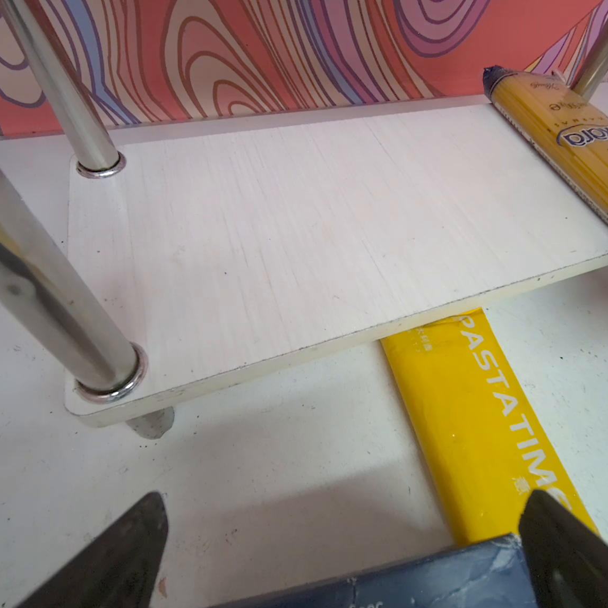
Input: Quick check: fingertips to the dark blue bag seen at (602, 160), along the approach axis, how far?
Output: Roughly 239 mm.
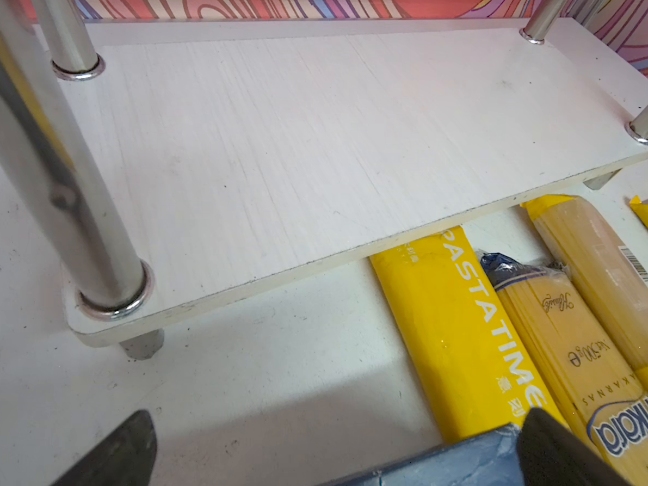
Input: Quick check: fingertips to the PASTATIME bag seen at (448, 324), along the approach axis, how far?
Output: Roughly 125 mm.
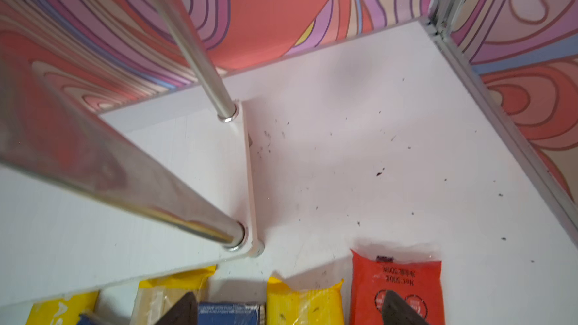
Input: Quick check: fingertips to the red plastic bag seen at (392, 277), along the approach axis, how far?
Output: Roughly 88 mm.
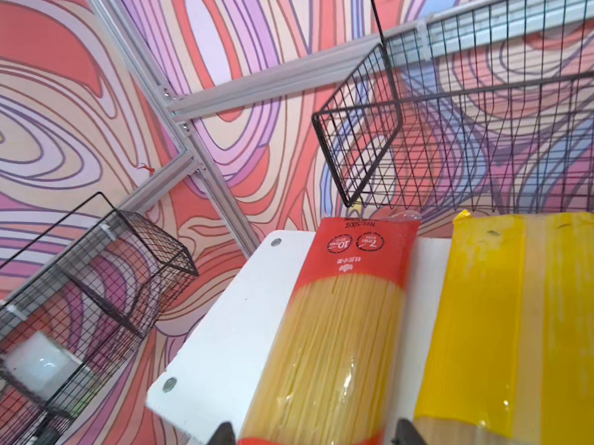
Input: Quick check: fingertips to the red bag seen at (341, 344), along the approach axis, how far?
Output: Roughly 87 mm.
